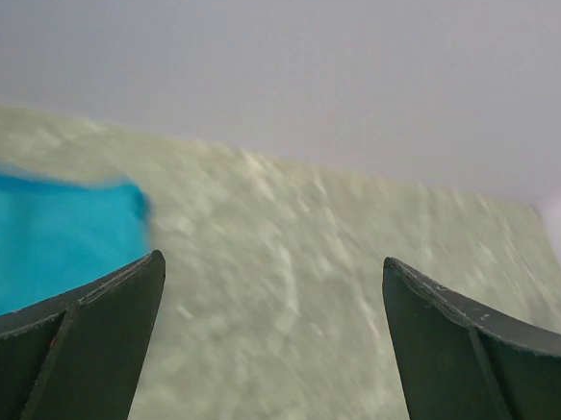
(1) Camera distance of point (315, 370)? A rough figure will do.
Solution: Somewhere near 19 inches.
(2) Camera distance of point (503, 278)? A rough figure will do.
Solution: Somewhere near 28 inches.
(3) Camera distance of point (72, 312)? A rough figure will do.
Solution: Somewhere near 3 inches.
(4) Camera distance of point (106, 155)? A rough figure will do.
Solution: Somewhere near 21 inches.
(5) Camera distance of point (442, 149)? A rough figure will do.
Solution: Somewhere near 25 inches.
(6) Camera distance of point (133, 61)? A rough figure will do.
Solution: Somewhere near 19 inches.
